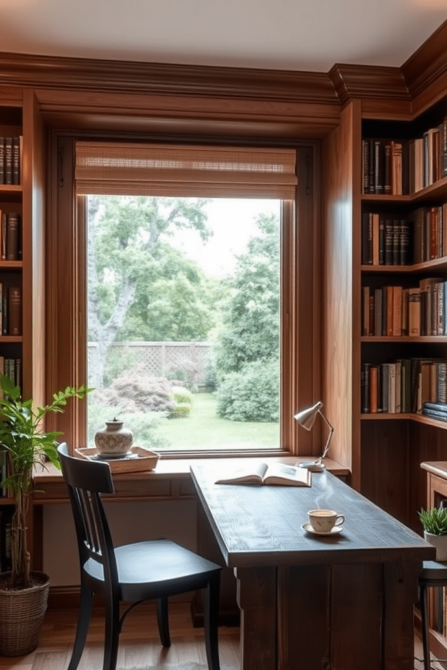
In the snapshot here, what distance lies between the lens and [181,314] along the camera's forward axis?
380cm

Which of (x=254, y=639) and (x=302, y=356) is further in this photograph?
(x=302, y=356)

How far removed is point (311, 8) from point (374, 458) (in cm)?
214

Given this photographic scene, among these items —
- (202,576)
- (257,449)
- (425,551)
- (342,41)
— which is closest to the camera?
(425,551)

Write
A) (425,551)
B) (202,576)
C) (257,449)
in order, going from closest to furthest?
(425,551) → (202,576) → (257,449)

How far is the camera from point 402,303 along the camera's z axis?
11.3ft

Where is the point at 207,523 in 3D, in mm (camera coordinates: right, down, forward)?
(-75, 911, 3315)

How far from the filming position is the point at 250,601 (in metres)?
1.99

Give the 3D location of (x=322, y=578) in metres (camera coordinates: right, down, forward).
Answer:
(0.29, 0.72, 2.02)

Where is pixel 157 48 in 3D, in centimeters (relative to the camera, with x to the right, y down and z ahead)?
(-29, -127, 316)

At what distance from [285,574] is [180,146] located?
2.42 m

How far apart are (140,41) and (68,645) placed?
8.77ft

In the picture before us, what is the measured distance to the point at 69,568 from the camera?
3462 millimetres

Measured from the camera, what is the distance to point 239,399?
3817 millimetres

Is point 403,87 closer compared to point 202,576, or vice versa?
point 202,576

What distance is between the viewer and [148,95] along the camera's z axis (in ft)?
11.1

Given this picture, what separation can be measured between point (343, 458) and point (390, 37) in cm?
193

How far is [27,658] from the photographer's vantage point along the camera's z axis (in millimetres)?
2885

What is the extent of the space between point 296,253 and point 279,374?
0.67m

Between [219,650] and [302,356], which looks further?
[302,356]

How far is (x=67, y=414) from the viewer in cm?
362

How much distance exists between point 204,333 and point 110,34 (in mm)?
1550

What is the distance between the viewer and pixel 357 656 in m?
2.03
